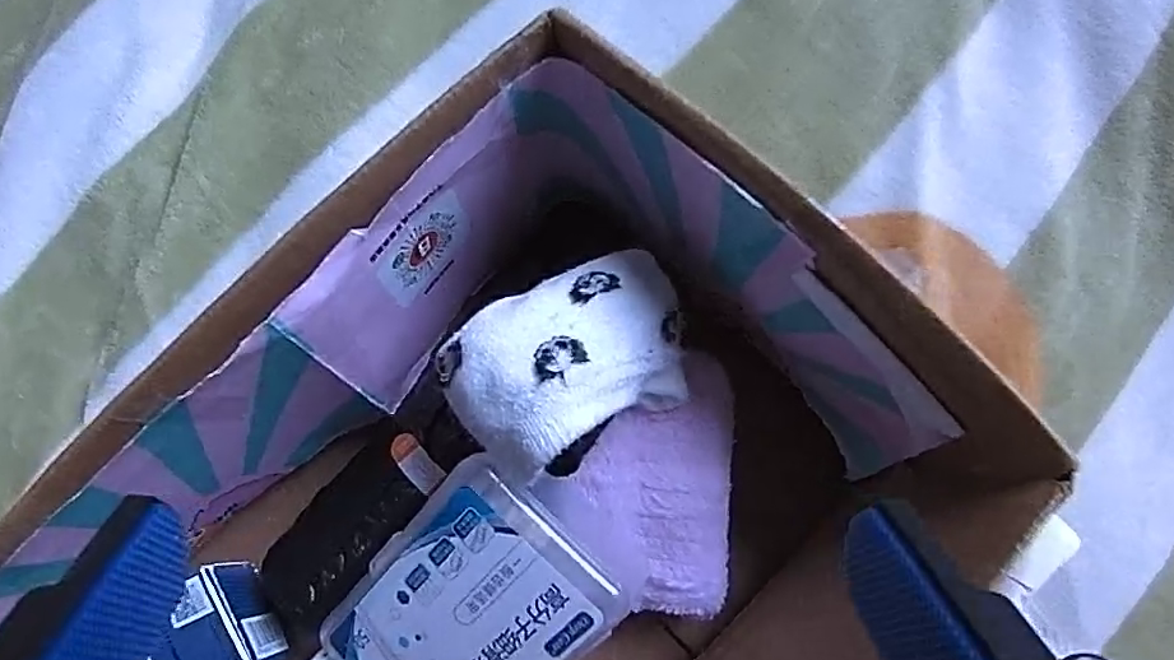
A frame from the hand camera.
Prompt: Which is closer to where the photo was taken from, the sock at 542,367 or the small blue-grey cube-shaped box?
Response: Should be the sock.

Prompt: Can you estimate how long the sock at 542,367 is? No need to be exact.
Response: 6cm or so.

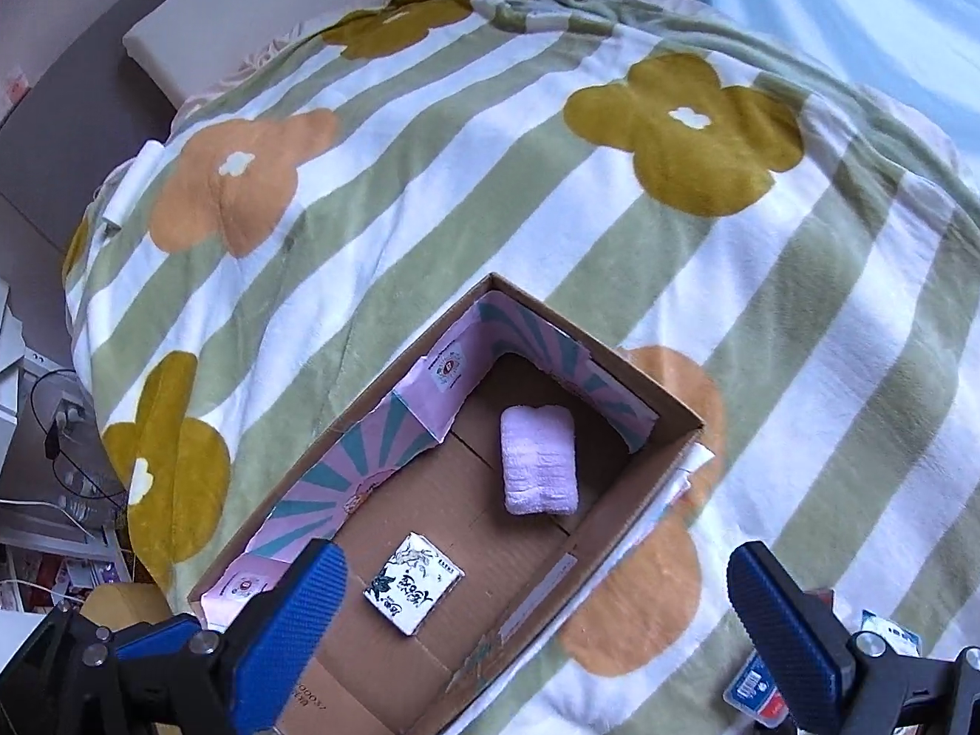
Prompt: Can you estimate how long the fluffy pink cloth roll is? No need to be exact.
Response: 7cm or so.

